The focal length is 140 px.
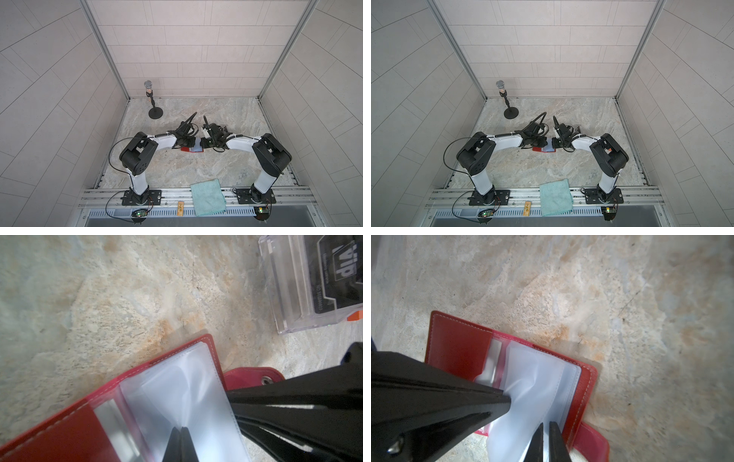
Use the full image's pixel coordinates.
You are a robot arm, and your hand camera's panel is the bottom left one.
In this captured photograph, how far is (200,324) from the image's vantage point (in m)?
0.117

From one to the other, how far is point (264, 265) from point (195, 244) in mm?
93

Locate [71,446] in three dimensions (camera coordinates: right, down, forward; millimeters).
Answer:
(-59, 49, 71)

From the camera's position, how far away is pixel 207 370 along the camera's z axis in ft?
0.377

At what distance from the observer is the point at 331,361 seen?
0.272 m

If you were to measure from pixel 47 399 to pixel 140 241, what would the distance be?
0.102 meters

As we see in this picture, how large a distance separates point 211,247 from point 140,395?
125 millimetres

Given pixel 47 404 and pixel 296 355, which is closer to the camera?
pixel 47 404

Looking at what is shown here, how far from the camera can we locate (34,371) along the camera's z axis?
0.067 m

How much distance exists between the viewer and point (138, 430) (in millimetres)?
90

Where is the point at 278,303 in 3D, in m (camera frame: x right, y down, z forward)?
(0.119, -0.052, 0.173)

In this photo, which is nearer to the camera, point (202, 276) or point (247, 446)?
point (202, 276)

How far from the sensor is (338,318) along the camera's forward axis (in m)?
0.156

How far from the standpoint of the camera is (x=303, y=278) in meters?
0.161

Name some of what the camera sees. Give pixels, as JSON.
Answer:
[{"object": "small orange block", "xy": [355, 315]}, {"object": "clear plastic box", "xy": [287, 287]}]

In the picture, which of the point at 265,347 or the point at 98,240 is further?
the point at 265,347

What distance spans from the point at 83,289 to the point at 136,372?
0.054 metres

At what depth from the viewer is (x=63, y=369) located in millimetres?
73
